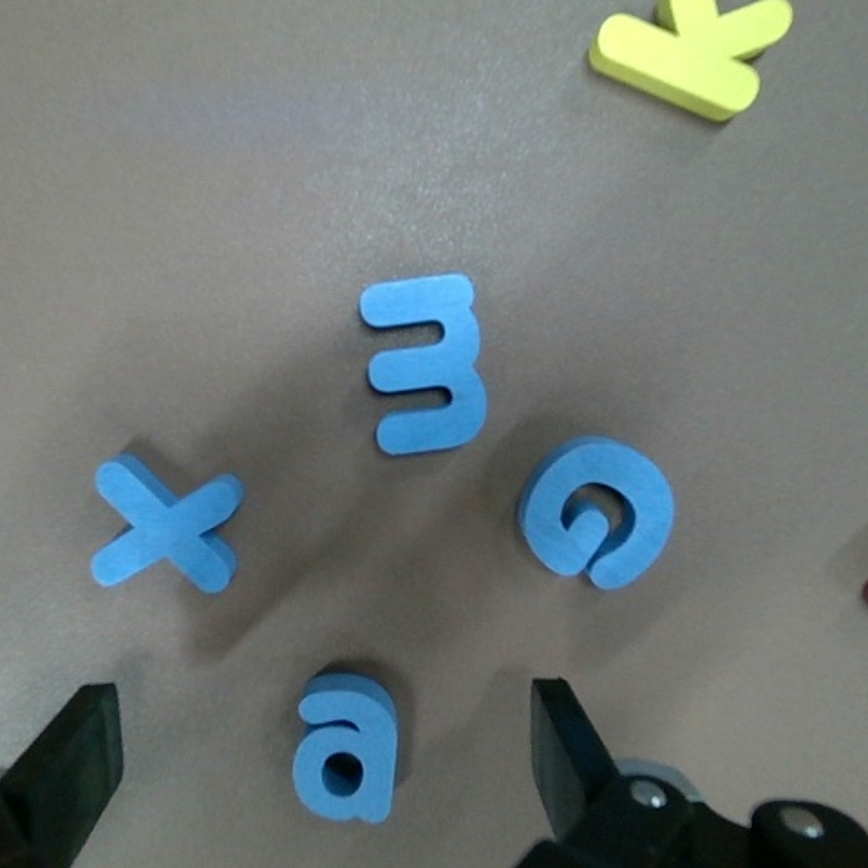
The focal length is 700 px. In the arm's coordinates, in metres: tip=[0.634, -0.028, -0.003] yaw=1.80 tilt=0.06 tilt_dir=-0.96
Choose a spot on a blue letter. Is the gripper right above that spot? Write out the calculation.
Blue letter: pixel (572, 541)
Where the gripper would land: (326, 691)
Error right in the picture ≈ 0.054 m
Error up in the picture ≈ 0.039 m
Picture right, in the arm's axes = (cos(yaw), sin(yaw)) = (cos(1.80), sin(1.80)) = (-0.227, 0.974)
Picture up, in the arm's axes = (-sin(yaw), cos(yaw)) = (-0.974, -0.227)
Move = error right · picture right + error up · picture up = 0.054 · (-0.227, 0.974) + 0.039 · (-0.974, -0.227) = (-0.050, 0.044) m
New position = tip + move = (0.634, -0.028) + (-0.050, 0.044) = (0.584, 0.016) m
Distance to move = √((-0.050)² + 0.044²) = 0.067 m
Lined up (within 0.02 m)? 0.067 ≥ 0.02, so no
